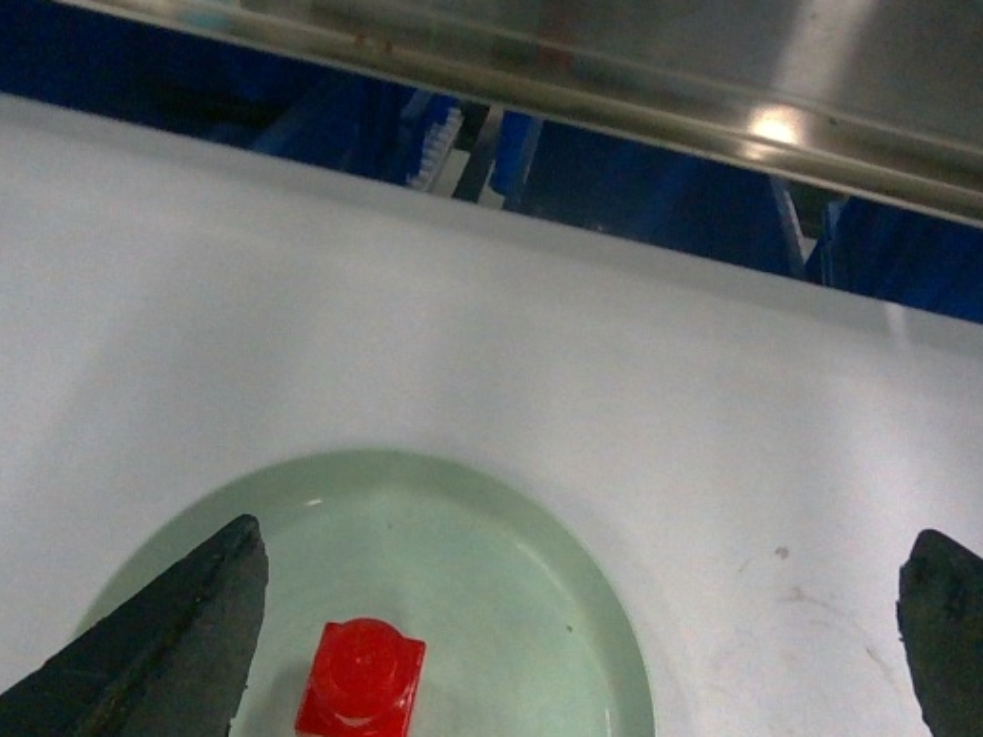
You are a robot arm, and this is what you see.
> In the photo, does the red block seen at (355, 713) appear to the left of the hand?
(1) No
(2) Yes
2
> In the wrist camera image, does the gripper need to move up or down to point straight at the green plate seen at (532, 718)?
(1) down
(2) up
1
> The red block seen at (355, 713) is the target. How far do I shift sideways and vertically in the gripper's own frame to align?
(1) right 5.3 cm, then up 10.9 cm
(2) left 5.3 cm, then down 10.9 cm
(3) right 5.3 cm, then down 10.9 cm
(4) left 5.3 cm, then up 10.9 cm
2
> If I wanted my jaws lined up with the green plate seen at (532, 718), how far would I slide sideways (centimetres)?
left 0.5 cm
